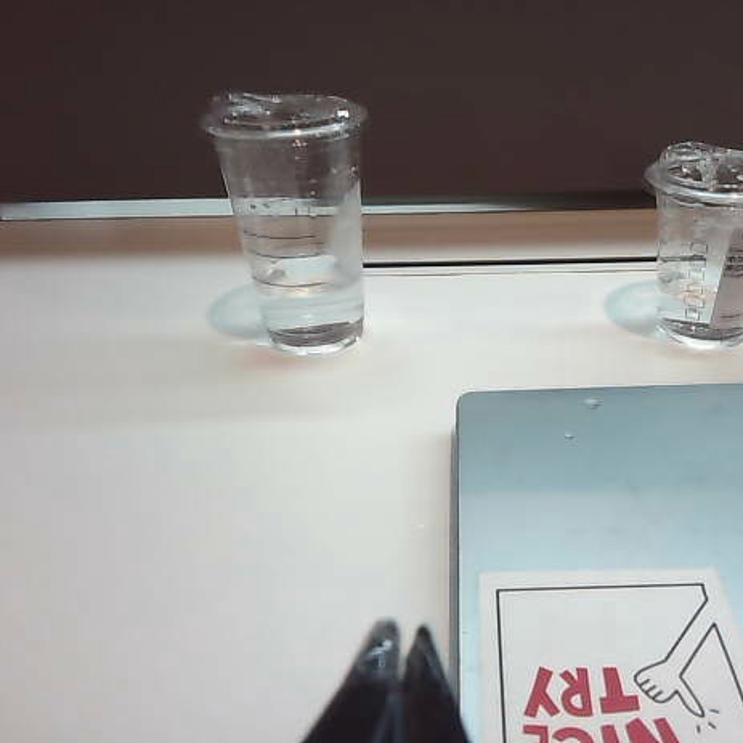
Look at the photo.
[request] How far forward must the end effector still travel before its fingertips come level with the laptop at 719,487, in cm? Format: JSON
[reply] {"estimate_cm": 19.2}
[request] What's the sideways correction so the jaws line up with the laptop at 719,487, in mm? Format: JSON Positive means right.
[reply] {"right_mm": 115}
